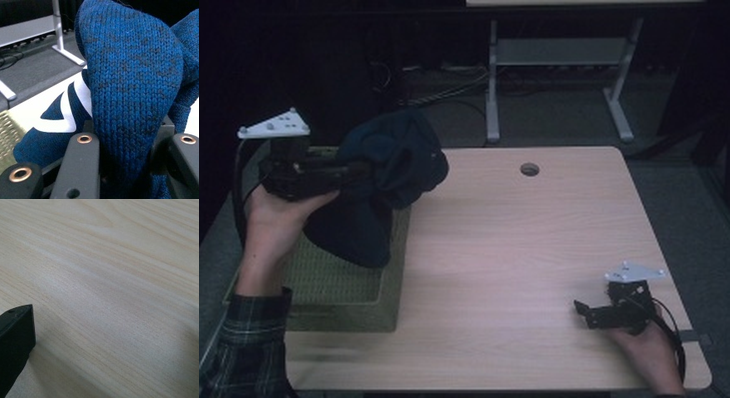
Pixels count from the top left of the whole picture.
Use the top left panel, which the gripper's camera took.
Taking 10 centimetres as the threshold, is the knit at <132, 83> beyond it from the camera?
No.
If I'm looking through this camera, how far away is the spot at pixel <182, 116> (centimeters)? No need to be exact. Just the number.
11
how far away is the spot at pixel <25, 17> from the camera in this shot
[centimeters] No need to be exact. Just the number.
197
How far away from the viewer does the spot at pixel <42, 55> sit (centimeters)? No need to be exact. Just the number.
201
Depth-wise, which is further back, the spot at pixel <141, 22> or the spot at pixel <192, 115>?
spot at pixel <192, 115>
